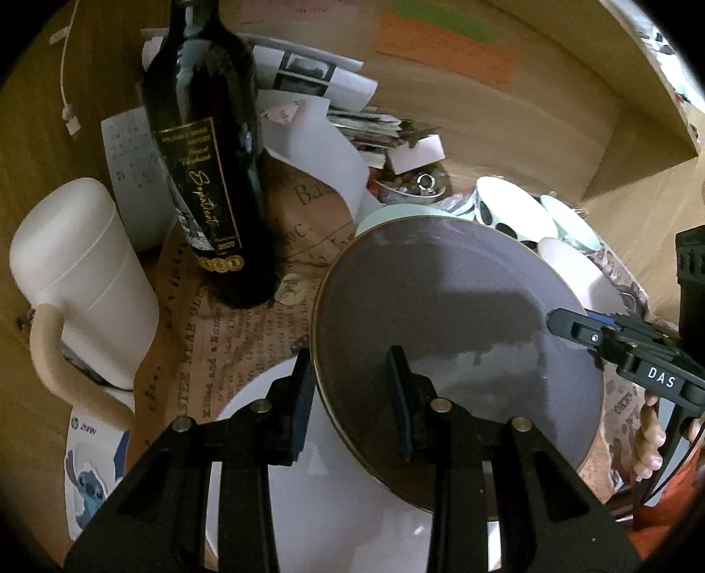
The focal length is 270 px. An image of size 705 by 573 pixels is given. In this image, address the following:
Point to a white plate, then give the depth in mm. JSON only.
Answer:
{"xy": [317, 485], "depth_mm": 130}

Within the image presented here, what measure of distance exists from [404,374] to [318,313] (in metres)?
0.050

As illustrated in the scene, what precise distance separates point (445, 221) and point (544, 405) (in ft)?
0.465

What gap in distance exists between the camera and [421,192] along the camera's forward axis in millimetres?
310

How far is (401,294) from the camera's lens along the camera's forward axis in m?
0.156

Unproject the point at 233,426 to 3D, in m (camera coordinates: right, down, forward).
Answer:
(-0.035, 0.043, 0.067)

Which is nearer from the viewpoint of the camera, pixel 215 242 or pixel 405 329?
pixel 405 329

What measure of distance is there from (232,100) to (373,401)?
172mm

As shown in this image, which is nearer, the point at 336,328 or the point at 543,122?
the point at 336,328

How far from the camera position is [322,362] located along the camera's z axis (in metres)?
0.112

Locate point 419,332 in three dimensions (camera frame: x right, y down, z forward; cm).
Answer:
(3.8, 2.7, 14.6)

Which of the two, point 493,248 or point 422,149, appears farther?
point 422,149

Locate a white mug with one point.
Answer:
[84,282]

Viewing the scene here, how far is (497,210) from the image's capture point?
305mm

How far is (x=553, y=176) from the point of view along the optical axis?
15.47 inches

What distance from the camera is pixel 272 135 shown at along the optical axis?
0.172m

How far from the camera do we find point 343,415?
0.328 feet

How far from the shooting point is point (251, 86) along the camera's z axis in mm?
123

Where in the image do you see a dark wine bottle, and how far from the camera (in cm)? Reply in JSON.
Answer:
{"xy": [207, 154], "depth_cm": 12.0}

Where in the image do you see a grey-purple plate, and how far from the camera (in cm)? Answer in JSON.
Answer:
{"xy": [458, 318], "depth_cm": 15.5}

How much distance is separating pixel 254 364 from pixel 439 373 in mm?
130
